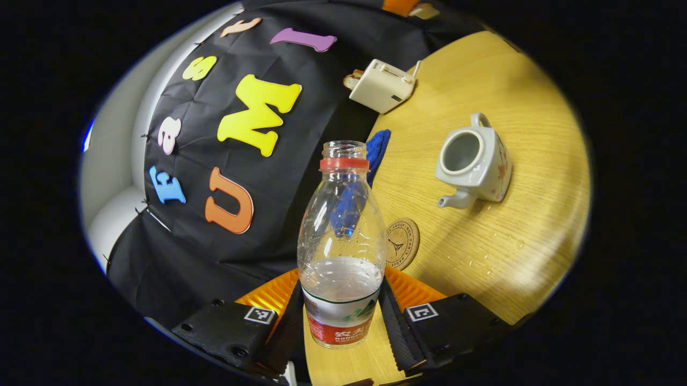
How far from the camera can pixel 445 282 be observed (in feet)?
0.405

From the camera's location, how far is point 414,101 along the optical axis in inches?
13.66

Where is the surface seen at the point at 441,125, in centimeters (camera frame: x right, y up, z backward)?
(16.7, 13.6, -23.0)

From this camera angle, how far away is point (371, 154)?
1.451 feet

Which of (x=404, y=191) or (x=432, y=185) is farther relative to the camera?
(x=404, y=191)

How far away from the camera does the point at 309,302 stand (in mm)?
92

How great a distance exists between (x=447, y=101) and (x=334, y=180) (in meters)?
0.306

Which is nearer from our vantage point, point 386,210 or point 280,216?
point 386,210

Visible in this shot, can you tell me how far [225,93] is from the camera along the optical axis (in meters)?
0.458

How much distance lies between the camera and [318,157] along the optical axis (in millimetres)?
581

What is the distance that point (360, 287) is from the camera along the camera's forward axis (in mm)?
86

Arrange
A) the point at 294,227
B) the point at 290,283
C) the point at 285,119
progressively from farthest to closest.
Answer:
the point at 294,227 → the point at 285,119 → the point at 290,283

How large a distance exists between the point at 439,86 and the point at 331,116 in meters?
0.384

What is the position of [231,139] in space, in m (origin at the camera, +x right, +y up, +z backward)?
(-0.429, 0.252, -0.534)

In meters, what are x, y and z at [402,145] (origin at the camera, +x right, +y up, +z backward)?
(0.131, 0.126, -0.342)

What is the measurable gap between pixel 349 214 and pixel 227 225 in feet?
2.584

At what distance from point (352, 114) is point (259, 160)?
0.391 metres

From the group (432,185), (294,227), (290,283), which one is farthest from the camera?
(294,227)

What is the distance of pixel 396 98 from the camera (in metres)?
0.371

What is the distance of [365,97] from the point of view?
1.403 ft

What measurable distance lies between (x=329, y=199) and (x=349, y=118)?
56.6 cm

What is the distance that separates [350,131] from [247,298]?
606mm

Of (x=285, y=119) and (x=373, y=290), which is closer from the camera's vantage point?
(x=373, y=290)
